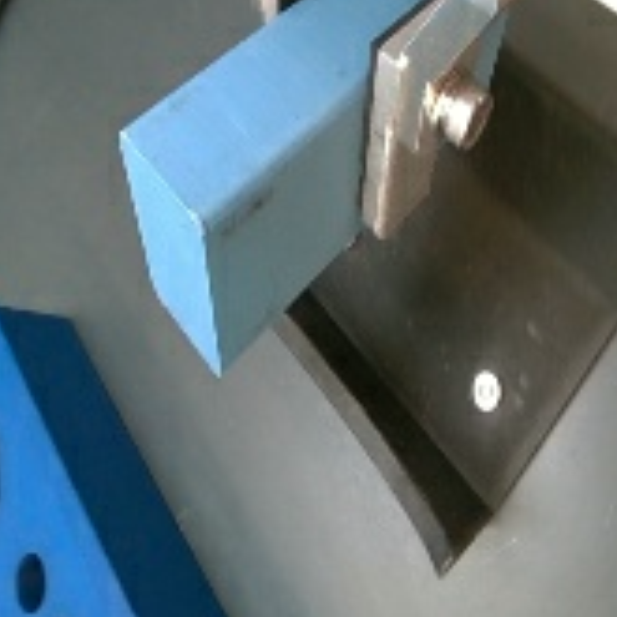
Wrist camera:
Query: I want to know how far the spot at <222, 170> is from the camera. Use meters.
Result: Approximately 0.110m
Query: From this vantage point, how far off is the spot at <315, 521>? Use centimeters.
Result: Approximately 25.1cm
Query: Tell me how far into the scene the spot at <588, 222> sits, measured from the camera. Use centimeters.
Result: Approximately 19.7cm
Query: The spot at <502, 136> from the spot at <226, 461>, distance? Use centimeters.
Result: Approximately 16.0cm
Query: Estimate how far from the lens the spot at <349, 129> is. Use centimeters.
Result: Approximately 12.4cm
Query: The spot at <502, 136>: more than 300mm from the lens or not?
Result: No
